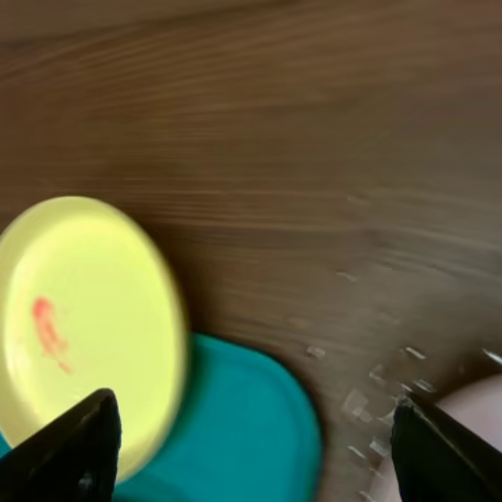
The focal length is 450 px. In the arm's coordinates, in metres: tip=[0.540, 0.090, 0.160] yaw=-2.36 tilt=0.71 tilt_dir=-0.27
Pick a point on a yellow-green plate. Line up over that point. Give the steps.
Yellow-green plate: pixel (80, 308)
Going straight down, the gripper lands at: (375, 363)
Offset right in the picture: about -0.197 m
Offset up in the picture: about 0.031 m
Picture right, in the arm's axes = (cos(yaw), sin(yaw)) = (cos(-2.36), sin(-2.36)) = (-0.710, -0.704)
Picture up, in the arm's axes = (-sin(yaw), cos(yaw)) = (0.704, -0.710)
Move = offset right * picture right + offset up * picture up = -0.197 * (-0.710, -0.704) + 0.031 * (0.704, -0.710) = (0.162, 0.117) m
New position = tip + move = (0.540, 0.090) + (0.162, 0.117) = (0.702, 0.207) m
Distance to move = sqrt(0.162^2 + 0.117^2) = 0.200 m
Lined up already (within 0.02 m)? 0.200 >= 0.02, so no
